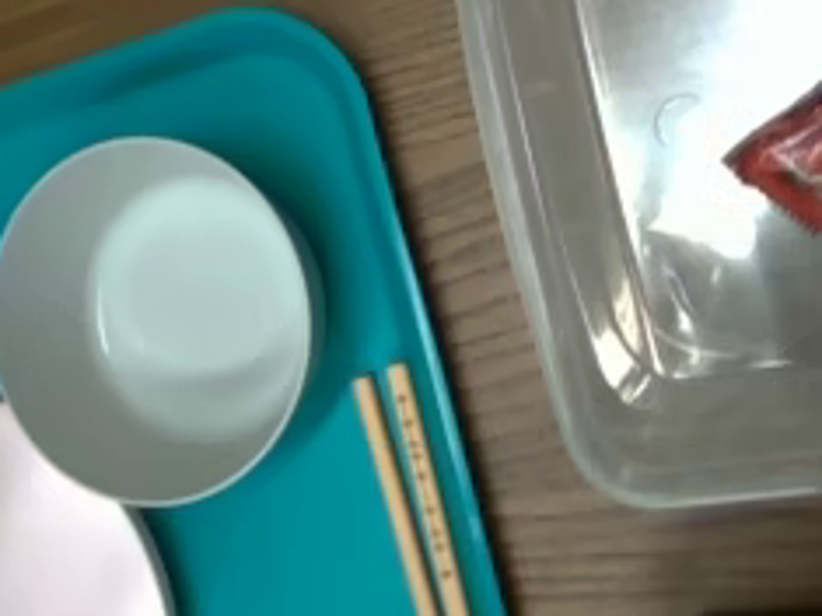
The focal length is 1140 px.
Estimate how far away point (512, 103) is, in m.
0.279
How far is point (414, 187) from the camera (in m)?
0.392
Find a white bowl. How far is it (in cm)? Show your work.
Location: (145, 292)
Edges: (26, 197), (271, 442)
Size in pixels = √((271 − 26)² + (442 − 197)²) = 346 px
Actual size ≈ 11.9 cm
Distance = focal length × actual size ÷ size in pixels = 1140 × 11.9 ÷ 346 = 39.2 cm
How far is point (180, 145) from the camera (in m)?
0.380
